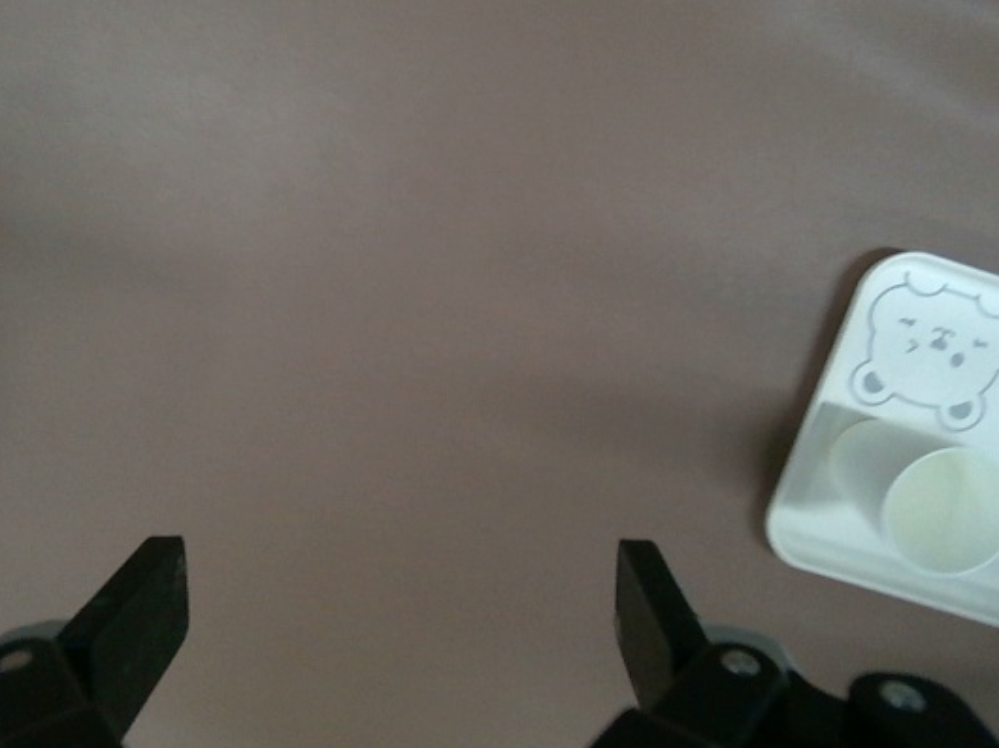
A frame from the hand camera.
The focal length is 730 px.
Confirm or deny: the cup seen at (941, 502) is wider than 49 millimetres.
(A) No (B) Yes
B
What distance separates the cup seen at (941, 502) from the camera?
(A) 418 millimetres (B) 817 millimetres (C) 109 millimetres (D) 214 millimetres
A
